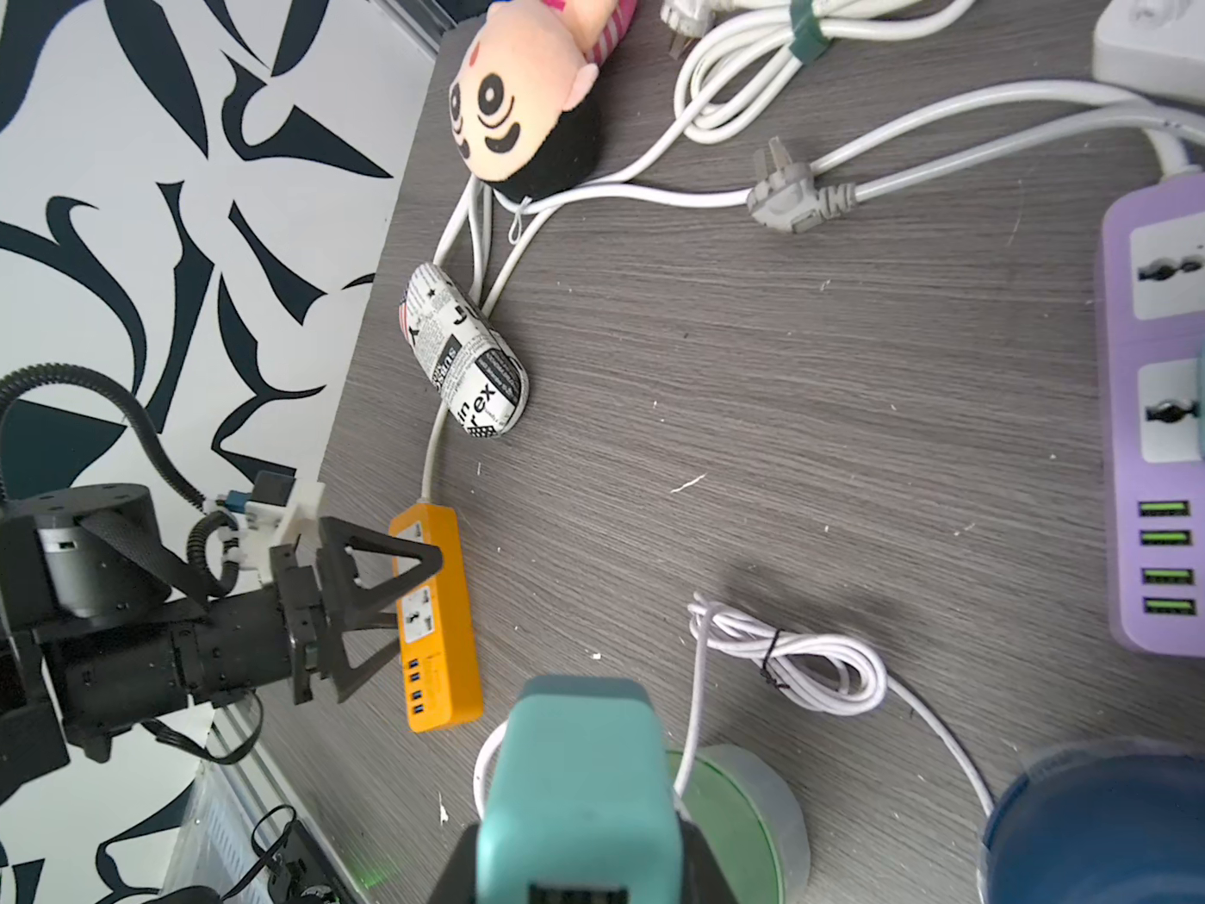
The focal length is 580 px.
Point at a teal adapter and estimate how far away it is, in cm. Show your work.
Pixel: (581, 834)
Endpoints: (477, 853), (682, 859)
Apparent size = √((682 - 477)² + (859 - 853)²) = 205 px
Actual size ≈ 2.6 cm
Depth = focal length · actual size / apparent size = 580 · 2.6 / 205 = 7.4 cm
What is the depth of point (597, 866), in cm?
7.1
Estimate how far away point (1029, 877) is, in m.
0.15
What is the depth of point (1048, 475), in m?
0.24
